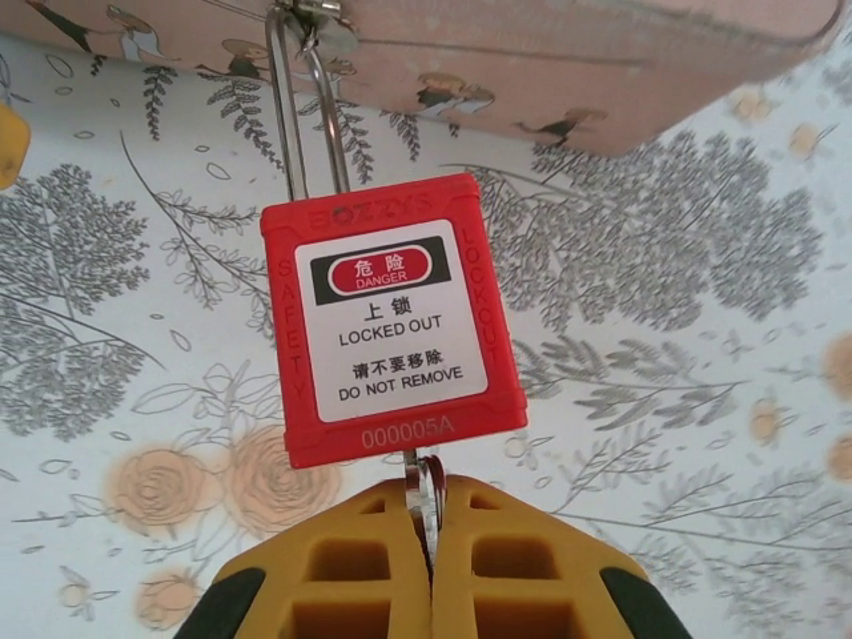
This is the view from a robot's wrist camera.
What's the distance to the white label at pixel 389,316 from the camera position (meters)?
0.085 meters
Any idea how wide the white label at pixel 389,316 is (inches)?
1.1 inches
